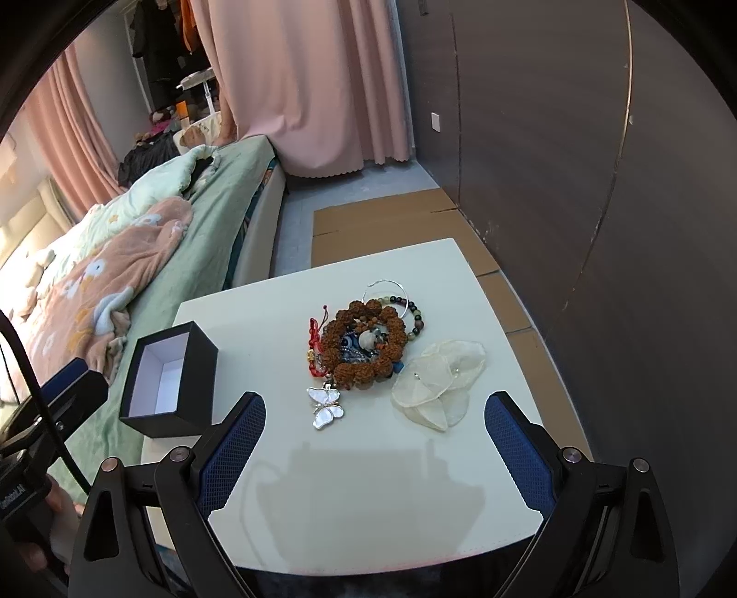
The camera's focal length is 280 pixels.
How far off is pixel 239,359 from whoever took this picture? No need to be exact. It's roughly 30 cm from the lens.
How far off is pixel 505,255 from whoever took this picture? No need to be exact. It's roughly 84 cm from the lens.
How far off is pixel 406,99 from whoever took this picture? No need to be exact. It's roughly 125 cm from the lens.
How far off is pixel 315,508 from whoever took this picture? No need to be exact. It's roughly 19 cm from the lens.
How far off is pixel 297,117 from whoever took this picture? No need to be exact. It's roughly 117 cm from the lens.
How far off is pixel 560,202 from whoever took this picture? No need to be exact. It's roughly 50 cm from the lens.
